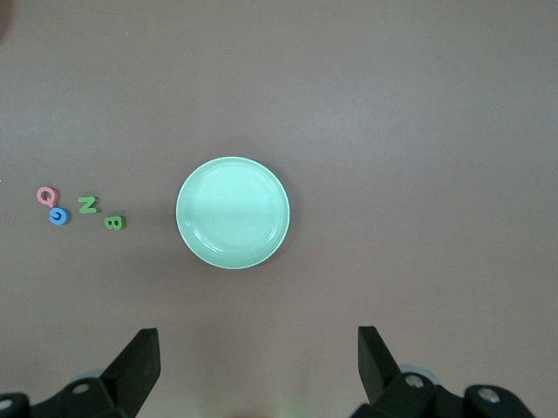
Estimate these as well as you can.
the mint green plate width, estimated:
20 cm
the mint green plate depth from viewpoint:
61 cm
